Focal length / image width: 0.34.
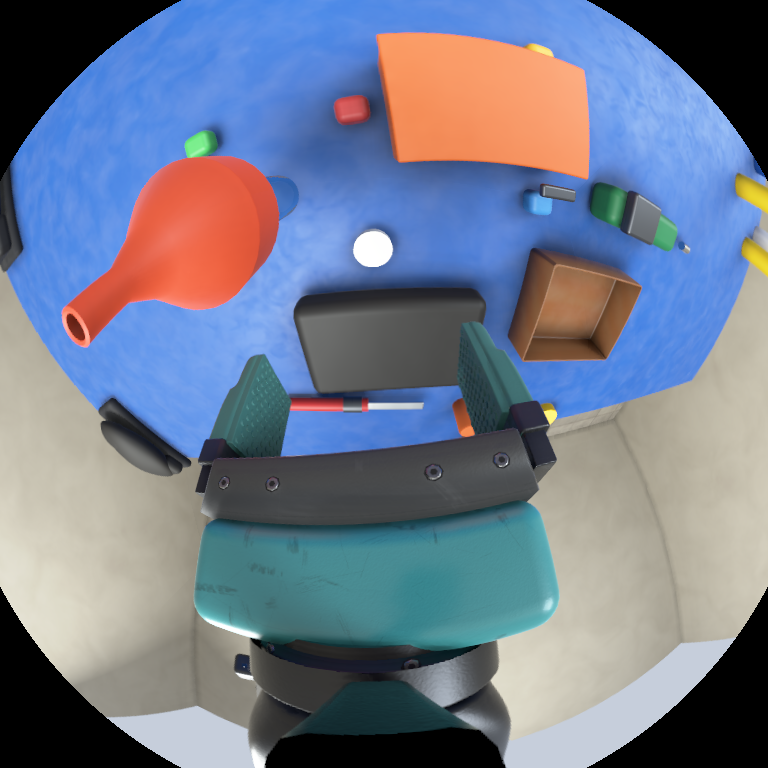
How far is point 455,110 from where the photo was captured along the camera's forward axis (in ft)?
0.371

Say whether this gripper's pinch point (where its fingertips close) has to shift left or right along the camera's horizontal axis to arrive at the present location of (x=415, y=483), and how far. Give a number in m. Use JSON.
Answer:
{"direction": "right", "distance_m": 0.017}

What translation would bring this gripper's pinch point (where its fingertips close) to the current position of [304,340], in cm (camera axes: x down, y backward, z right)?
(-4.1, -15.5, -8.1)

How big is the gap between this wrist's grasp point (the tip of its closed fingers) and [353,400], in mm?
283

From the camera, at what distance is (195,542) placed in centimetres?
170.6

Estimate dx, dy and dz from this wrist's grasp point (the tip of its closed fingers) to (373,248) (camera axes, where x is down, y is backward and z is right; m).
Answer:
(-0.129, -0.111, -0.001)

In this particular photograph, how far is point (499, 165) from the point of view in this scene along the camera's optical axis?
0.183 meters

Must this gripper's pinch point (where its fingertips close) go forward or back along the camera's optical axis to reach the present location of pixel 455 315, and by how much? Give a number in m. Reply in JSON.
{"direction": "forward", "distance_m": 0.140}

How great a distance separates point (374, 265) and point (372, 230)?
0.126 ft

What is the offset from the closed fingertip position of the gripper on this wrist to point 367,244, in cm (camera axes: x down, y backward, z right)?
(-13.2, -10.8, -0.7)

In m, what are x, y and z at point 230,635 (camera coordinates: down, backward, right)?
(2.112, -1.180, -1.289)

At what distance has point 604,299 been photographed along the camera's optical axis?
0.291 meters

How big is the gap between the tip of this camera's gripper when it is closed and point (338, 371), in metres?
0.197

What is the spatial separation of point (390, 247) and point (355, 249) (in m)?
0.036

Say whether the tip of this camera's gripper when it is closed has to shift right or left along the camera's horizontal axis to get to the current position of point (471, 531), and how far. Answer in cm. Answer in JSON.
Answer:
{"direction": "right", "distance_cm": 2.8}

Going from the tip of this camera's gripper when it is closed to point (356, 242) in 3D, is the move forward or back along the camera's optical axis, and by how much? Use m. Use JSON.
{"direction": "forward", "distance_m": 0.107}

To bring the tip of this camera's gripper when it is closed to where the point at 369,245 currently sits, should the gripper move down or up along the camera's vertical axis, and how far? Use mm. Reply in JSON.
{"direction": "up", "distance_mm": 131}

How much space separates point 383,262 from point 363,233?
0.038 meters

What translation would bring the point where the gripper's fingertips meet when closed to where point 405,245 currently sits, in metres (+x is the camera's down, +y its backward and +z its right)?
(-0.140, -0.123, 0.033)

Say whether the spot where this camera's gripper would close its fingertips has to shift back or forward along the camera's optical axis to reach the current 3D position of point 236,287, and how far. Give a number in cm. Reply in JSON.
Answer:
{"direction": "back", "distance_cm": 1.9}
